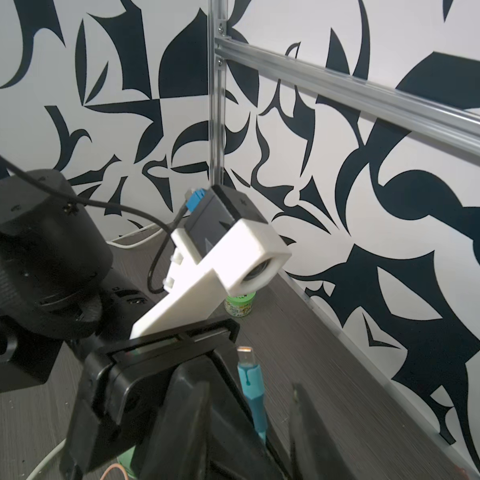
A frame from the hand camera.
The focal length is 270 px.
From the tips of the fingers, how far forward along the approach axis is the teal plug @ (249, 377)? Tell me briefly. Answer: About 1.7 cm.
Estimate how far the teal plug @ (249, 377) sits to the left or right of the gripper tips. Tell me briefly. Answer: Roughly 0.6 cm left.
